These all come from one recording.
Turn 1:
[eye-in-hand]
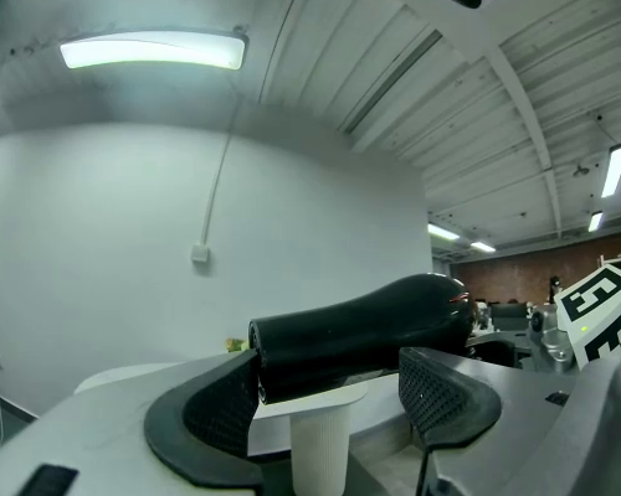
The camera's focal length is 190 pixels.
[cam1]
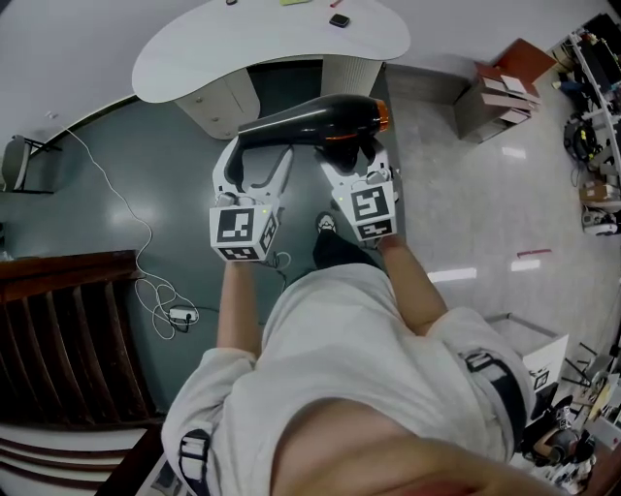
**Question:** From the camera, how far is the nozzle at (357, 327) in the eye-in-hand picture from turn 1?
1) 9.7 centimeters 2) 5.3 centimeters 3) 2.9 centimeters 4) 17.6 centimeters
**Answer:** 1) 9.7 centimeters

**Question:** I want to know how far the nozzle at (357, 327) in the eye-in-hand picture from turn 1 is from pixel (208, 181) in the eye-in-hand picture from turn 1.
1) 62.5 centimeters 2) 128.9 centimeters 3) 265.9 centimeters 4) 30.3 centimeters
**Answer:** 2) 128.9 centimeters

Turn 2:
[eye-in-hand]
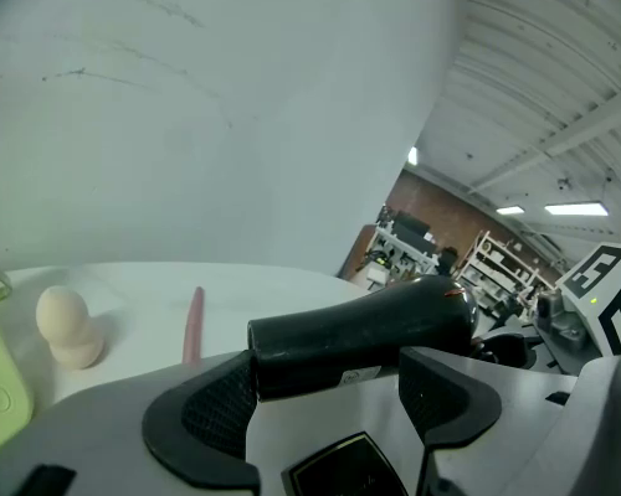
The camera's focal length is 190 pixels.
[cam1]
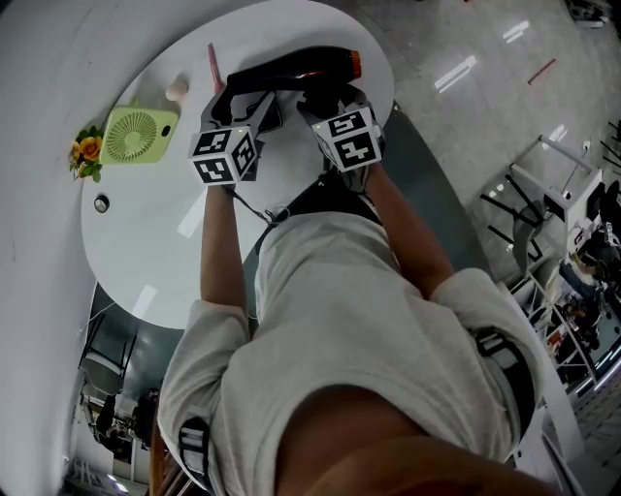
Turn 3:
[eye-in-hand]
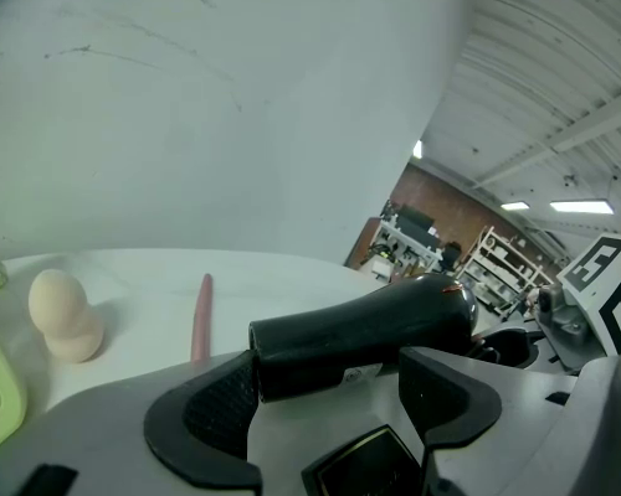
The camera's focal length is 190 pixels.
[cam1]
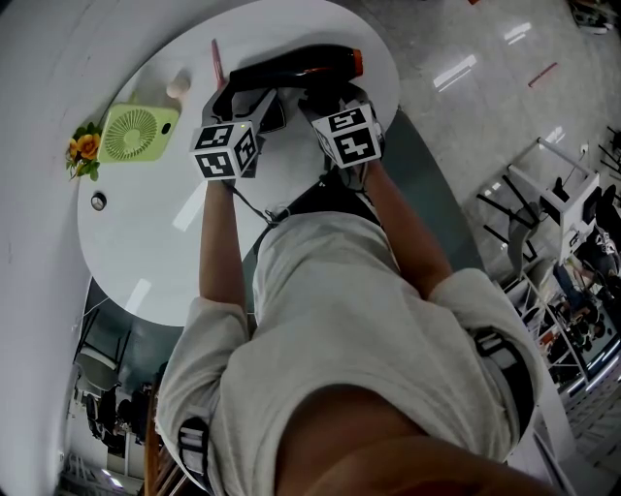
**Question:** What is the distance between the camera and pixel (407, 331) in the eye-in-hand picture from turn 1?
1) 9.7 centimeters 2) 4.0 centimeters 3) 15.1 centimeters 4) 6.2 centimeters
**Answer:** 1) 9.7 centimeters

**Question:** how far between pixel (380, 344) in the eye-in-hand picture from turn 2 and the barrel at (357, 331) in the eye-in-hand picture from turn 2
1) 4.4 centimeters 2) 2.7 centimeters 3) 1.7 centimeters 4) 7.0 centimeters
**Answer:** 3) 1.7 centimeters

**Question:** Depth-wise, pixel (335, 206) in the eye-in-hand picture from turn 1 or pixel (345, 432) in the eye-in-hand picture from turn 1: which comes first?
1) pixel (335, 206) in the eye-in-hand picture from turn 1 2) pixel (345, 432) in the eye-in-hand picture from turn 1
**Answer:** 2) pixel (345, 432) in the eye-in-hand picture from turn 1

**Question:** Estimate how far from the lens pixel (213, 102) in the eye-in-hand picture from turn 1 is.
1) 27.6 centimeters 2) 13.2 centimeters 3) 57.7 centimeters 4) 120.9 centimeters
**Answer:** 4) 120.9 centimeters

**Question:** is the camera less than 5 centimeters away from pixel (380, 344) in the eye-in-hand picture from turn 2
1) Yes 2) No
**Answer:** 2) No

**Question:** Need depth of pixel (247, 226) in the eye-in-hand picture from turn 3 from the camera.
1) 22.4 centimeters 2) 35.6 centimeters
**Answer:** 2) 35.6 centimeters

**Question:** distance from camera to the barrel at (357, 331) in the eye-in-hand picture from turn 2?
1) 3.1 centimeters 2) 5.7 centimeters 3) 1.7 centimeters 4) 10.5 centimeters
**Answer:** 4) 10.5 centimeters

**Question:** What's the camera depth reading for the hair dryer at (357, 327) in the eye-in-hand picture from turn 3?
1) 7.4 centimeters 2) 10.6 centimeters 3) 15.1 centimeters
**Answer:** 2) 10.6 centimeters

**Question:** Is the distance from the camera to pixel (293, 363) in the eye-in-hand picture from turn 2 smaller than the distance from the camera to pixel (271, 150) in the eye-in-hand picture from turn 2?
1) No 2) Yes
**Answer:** 2) Yes

